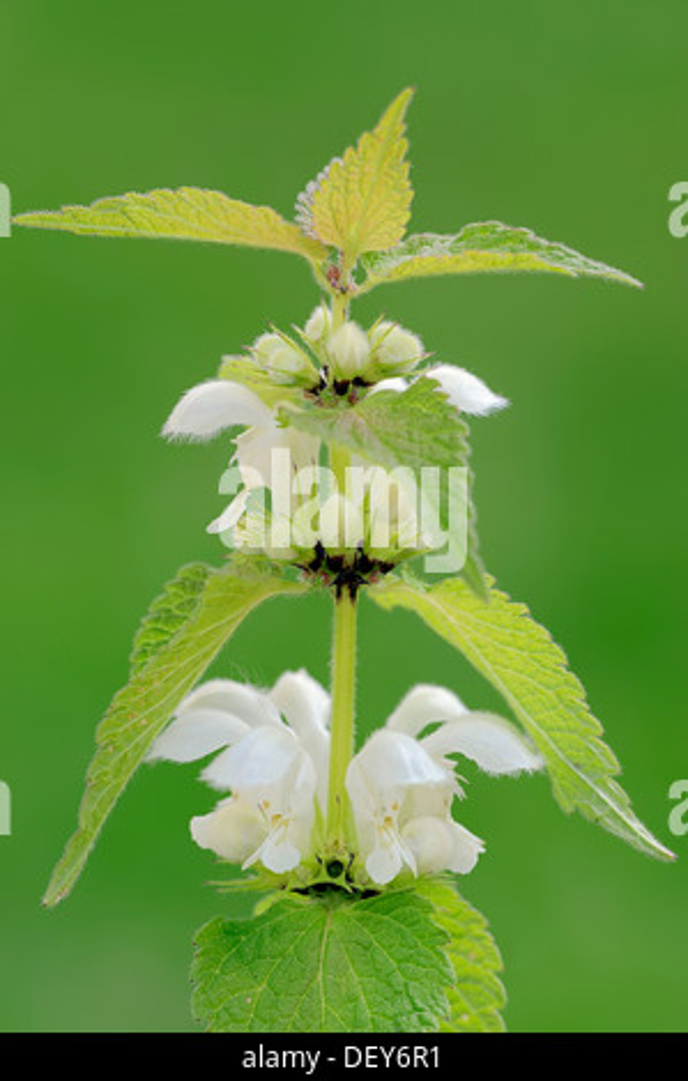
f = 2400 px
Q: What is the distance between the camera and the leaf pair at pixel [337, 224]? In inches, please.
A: Maybe 12.4 in.
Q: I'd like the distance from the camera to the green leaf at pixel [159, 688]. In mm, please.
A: Looks like 308 mm.
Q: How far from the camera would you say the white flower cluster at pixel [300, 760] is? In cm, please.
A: Somewhere near 33.7 cm.
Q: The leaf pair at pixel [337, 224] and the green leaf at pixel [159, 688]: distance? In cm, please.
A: Somewhere around 6.5 cm.
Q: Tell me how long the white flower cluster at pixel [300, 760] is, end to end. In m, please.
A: Around 0.054 m, longest side.
